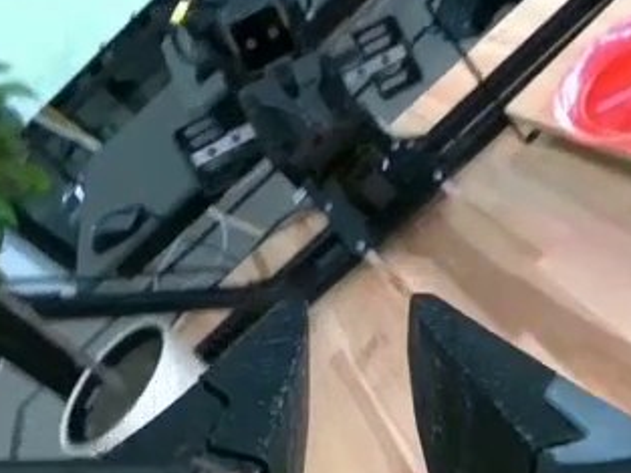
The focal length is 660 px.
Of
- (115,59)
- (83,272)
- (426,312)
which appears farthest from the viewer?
(115,59)

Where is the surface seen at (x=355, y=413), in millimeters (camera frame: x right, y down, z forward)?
(34, 152, 567)

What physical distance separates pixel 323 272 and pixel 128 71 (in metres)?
3.094

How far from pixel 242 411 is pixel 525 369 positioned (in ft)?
0.112

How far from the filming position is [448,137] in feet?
2.374

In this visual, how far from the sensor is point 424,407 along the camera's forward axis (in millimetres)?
94

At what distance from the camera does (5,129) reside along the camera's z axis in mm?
495

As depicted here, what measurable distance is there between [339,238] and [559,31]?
1.099 feet

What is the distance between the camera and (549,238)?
0.553 m

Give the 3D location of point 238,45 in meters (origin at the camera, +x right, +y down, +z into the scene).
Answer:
(-0.057, -0.141, 0.474)

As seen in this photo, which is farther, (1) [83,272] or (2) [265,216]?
(1) [83,272]

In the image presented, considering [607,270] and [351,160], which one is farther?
[351,160]

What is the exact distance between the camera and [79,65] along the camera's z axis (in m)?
3.486

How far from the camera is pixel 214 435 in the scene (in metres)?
0.062

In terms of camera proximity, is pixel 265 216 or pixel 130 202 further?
pixel 130 202

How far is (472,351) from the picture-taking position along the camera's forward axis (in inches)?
3.28

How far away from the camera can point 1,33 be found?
3.364 meters

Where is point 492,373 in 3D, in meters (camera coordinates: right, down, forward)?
(0.020, 0.016, 0.077)

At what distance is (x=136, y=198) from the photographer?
1.134 meters

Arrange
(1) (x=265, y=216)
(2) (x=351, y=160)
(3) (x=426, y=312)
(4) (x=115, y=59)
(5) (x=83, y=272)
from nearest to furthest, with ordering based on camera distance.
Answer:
(3) (x=426, y=312)
(2) (x=351, y=160)
(1) (x=265, y=216)
(5) (x=83, y=272)
(4) (x=115, y=59)

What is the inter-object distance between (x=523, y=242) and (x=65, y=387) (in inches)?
17.62

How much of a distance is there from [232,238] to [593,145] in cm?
54.5

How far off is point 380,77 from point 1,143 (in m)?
0.293
